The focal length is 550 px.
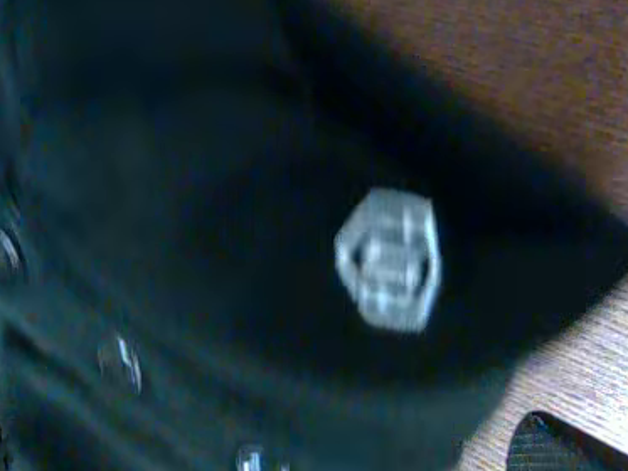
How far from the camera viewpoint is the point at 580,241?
121 mm

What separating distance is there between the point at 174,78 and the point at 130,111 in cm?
1.7

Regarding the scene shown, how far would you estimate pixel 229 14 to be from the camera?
13.5 cm

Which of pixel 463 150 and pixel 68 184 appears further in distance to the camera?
pixel 68 184

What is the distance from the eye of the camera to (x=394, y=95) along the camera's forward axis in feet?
0.418

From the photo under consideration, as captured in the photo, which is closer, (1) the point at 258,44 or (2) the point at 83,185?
(1) the point at 258,44

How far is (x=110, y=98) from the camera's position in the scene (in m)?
0.147

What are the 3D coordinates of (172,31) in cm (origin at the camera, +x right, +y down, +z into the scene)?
(-3.7, -5.3, 13.8)

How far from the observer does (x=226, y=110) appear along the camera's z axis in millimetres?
137

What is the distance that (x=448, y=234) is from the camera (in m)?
0.131

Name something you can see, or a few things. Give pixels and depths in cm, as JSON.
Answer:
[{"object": "black fabric", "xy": [145, 189], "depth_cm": 15.0}]

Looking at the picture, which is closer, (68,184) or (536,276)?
(536,276)

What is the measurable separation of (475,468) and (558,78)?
10.0 centimetres

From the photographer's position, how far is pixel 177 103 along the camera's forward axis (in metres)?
0.140

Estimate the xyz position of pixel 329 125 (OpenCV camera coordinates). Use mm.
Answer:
(3, -27, 134)

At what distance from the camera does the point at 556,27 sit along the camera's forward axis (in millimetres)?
110

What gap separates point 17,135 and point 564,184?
15.6cm
